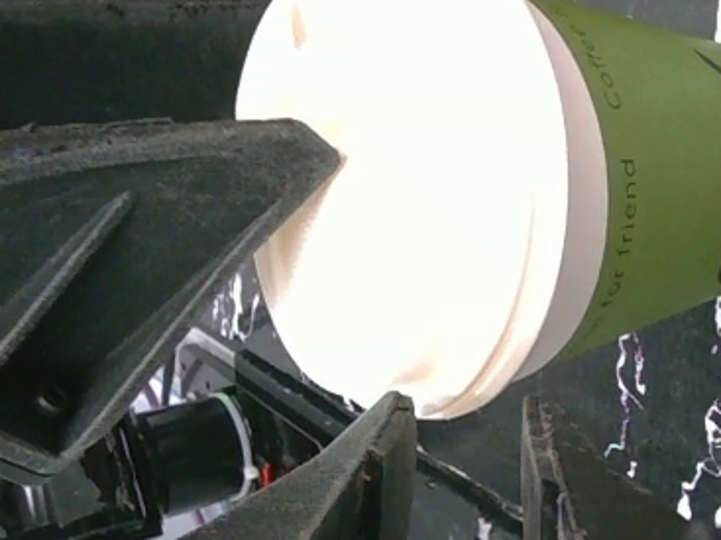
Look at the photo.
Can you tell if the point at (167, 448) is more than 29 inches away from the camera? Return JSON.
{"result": false}
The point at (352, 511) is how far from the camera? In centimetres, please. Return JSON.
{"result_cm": 10.1}
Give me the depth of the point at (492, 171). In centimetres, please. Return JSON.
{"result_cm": 13.5}
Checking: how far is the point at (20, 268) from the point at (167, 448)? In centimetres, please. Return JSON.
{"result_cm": 33.6}
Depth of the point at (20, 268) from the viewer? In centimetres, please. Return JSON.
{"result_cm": 16.3}
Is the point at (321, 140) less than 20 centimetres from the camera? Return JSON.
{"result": true}
